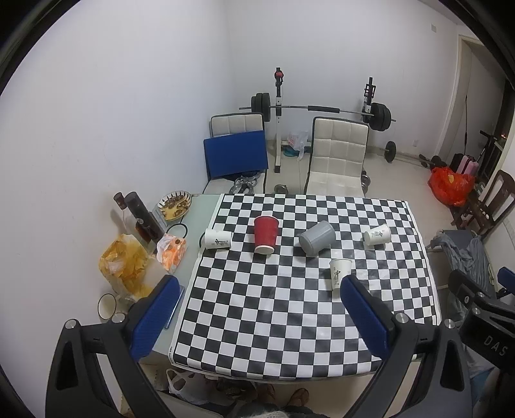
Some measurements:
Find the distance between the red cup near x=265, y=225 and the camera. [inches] Approximately 26.0 in.
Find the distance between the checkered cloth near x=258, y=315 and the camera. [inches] Approximately 21.0 in.
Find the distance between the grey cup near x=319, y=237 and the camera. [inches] Approximately 24.0 in.
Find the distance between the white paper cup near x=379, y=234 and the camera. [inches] Approximately 23.9 in.
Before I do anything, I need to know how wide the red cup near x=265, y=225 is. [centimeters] My estimate is 7.6 cm.
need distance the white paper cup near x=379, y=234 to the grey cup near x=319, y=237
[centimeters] It comes to 23.8 cm.
